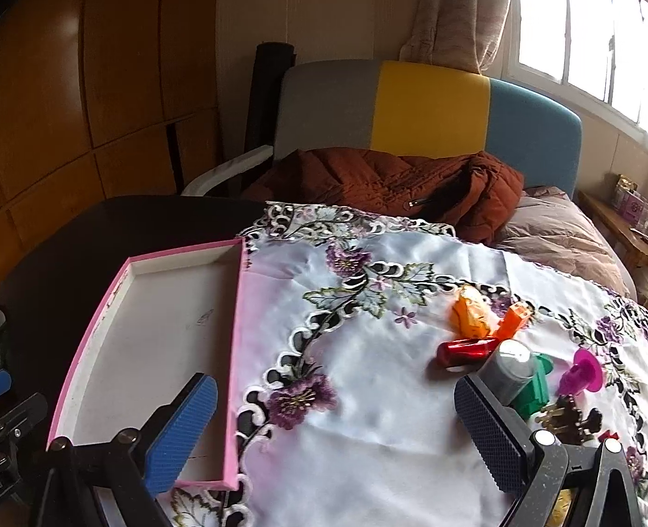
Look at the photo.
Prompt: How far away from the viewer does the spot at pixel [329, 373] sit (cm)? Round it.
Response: 24

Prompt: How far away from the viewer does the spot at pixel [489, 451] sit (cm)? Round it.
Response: 7

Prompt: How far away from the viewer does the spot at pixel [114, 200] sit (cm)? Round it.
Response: 68

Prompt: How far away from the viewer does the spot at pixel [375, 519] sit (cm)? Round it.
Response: 13

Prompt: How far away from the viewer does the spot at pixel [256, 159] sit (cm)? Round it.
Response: 96

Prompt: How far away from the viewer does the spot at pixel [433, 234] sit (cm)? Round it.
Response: 45

